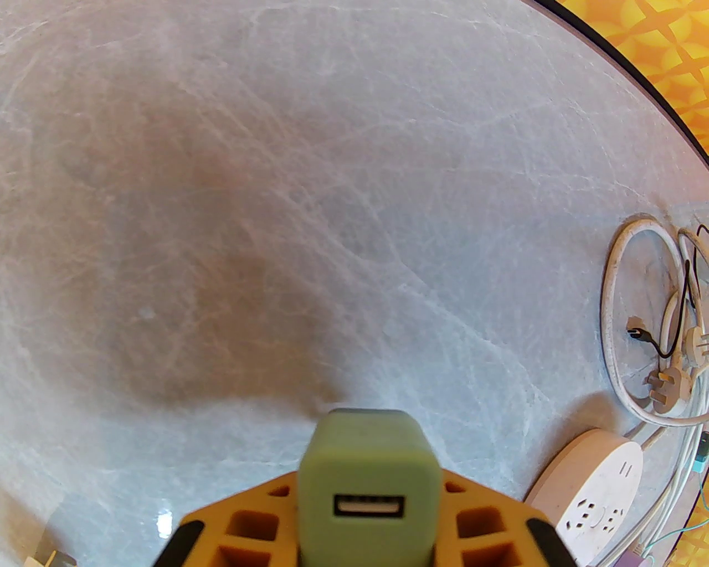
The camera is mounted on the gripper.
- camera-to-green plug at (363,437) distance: 0.07 m.
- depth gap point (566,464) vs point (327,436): 0.09 m.
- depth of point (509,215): 0.15 m.
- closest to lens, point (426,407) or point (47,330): Point (47,330).
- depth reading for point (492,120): 0.15 m.
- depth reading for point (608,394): 0.18 m.
